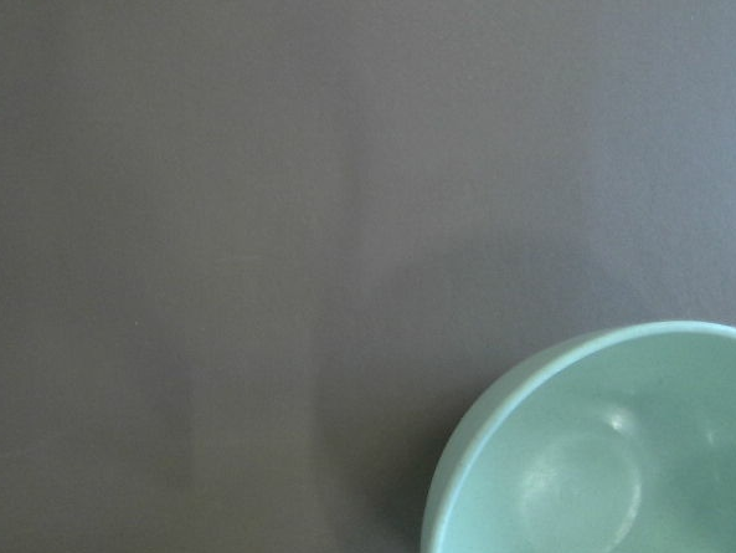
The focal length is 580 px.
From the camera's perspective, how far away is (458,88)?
19.9 centimetres

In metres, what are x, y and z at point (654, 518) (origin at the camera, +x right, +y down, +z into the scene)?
(0.100, 0.084, 0.202)

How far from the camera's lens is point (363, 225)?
195 mm

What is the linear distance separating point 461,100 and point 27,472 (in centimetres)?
18.6

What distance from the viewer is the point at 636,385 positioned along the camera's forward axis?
0.19 metres

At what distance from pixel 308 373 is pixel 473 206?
0.264 ft

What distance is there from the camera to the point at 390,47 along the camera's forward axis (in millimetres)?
194

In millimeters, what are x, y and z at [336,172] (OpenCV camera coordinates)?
(-10, -35, 193)

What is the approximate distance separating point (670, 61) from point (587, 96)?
3.6 cm

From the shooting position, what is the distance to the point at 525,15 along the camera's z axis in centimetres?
20.2

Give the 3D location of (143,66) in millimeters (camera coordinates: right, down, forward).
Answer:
(-71, -67, 182)

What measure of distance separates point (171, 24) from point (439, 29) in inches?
3.48

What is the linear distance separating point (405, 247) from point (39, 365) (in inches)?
4.84

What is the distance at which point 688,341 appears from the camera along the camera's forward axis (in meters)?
0.16

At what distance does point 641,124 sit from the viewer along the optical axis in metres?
0.21

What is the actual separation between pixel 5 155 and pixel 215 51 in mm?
72

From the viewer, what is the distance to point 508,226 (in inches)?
7.99

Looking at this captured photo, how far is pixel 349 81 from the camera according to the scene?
193mm
